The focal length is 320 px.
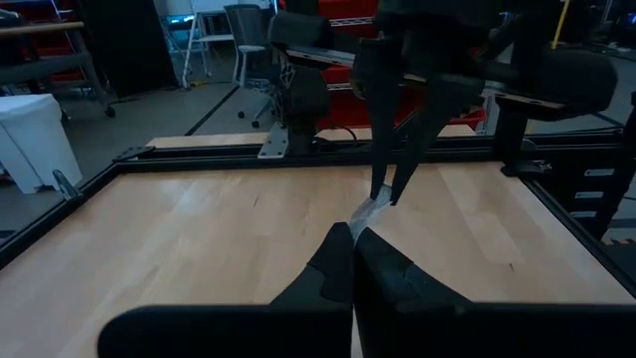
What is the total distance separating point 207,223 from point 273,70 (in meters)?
2.637

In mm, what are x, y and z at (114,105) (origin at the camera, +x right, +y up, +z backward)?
(-2457, 887, -3898)

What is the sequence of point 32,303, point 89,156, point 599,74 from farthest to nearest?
point 89,156 → point 32,303 → point 599,74

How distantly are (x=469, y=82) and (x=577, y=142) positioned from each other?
0.558 m

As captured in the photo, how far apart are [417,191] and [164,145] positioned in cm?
54.6

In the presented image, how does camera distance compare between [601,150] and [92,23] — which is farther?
[92,23]

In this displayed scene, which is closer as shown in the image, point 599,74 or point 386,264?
point 386,264

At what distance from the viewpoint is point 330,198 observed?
0.503 meters

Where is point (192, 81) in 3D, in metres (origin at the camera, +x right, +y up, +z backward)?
(-1.747, 1.358, -4.513)

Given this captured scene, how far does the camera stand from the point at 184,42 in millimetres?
4445

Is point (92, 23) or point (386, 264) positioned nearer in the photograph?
point (386, 264)

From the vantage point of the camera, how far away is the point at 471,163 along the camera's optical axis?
0.568 m

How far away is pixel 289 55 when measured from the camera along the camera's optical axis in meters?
0.209

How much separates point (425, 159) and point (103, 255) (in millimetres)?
519

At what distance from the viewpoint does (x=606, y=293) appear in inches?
12.51

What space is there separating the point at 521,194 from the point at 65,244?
664mm

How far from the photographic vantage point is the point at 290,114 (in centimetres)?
56.5

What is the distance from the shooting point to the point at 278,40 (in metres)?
0.196

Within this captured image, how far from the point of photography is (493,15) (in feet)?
0.481

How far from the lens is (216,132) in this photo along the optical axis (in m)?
2.894

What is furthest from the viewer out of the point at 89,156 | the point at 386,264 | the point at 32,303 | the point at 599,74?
the point at 89,156

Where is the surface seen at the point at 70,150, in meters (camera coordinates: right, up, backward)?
(-1.764, 0.203, -2.295)

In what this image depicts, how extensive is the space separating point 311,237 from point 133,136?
9.998ft
